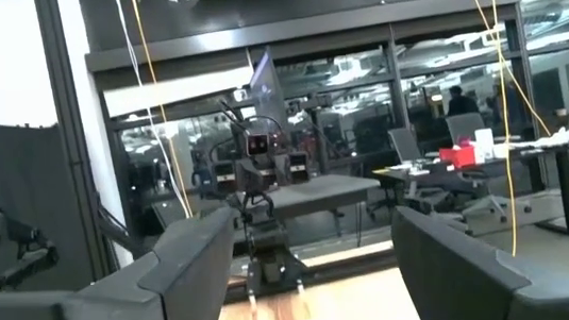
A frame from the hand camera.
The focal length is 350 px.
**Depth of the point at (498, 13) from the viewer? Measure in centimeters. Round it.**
389 cm

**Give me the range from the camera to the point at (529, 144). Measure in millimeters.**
2657 mm

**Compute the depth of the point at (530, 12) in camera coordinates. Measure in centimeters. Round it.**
396 cm

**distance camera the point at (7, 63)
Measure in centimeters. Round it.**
311 cm

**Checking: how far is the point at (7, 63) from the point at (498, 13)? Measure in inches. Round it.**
199 in

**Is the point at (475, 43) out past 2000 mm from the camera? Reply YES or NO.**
YES

